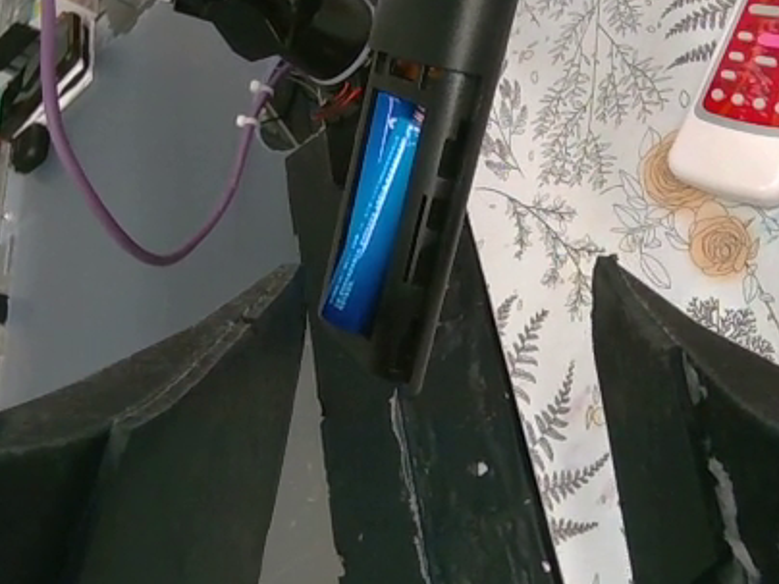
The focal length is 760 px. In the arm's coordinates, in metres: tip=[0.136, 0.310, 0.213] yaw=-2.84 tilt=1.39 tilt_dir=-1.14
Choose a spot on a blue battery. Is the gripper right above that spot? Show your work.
Blue battery: at (353, 292)
Spot straight below the gripper: (448, 281)
Error right in the picture ≈ -0.011 m
Error up in the picture ≈ -0.005 m
Picture right, in the arm's axes = (cos(yaw), sin(yaw)) = (cos(-2.84), sin(-2.84)) = (-0.955, -0.297)
Picture up, in the arm's axes = (-sin(yaw), cos(yaw)) = (0.297, -0.955)
Move = error right × picture right + error up × picture up = -0.011 × (-0.955, -0.297) + (-0.005) × (0.297, -0.955) = (0.009, 0.008) m
Goal = tip + move = (0.136, 0.310) + (0.009, 0.008) = (0.145, 0.318) m
Length of the move = √(0.009² + 0.008²) = 0.012 m
Lined up (within 0.02 m)? 0.012 < 0.02, so yes
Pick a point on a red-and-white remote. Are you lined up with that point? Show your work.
Red-and-white remote: at (752, 126)
Spot straight below the gripper: (448, 281)
Error right in the picture ≈ 0.028 m
Error up in the picture ≈ 0.115 m
Picture right, in the arm's axes = (cos(yaw), sin(yaw)) = (cos(-2.84), sin(-2.84)) = (-0.955, -0.297)
Picture up, in the arm's axes = (-sin(yaw), cos(yaw)) = (0.297, -0.955)
Move = error right × picture right + error up × picture up = 0.028 × (-0.955, -0.297) + 0.115 × (0.297, -0.955) = (0.007, -0.118) m
Goal = tip + move = (0.136, 0.310) + (0.007, -0.118) = (0.143, 0.192) m
Length of the move = √(0.007² + (-0.118)²) = 0.118 m
Lined up (within 0.02 m)? 0.118 ≥ 0.02, so no
